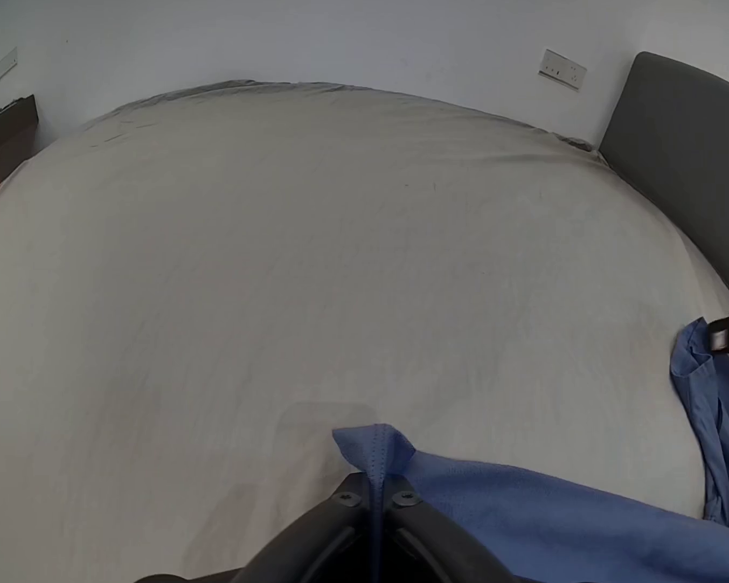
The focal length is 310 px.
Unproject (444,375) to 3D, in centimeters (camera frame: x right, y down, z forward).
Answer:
(4.4, 4.6, 16.1)

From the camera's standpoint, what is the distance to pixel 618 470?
120 millimetres

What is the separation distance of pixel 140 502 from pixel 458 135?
66.3 cm

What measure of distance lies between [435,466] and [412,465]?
0.011 metres

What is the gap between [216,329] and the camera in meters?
0.167

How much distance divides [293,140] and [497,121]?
0.679 m

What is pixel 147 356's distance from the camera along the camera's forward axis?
0.148m

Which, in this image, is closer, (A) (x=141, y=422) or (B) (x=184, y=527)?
(B) (x=184, y=527)

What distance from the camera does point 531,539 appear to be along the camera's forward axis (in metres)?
0.093

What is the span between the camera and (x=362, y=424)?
136 mm

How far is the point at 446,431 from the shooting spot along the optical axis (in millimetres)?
137

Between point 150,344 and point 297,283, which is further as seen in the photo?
point 297,283

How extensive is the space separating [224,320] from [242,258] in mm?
59

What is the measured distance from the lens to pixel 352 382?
15.3 cm

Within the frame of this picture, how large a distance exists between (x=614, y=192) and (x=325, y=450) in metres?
0.805

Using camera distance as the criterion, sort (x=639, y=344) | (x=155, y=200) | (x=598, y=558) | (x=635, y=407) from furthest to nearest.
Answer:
(x=155, y=200) > (x=639, y=344) > (x=635, y=407) > (x=598, y=558)

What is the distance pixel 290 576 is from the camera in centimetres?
4.4

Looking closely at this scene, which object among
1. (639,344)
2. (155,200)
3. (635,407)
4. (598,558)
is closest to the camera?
(598,558)

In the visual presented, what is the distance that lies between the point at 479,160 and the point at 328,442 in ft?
1.512

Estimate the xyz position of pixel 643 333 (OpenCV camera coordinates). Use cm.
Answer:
(26.3, 2.8, 20.9)

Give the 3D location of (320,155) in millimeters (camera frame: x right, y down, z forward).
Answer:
(-55, -172, 366)

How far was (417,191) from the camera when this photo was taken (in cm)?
31.8

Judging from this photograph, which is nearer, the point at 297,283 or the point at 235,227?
the point at 297,283
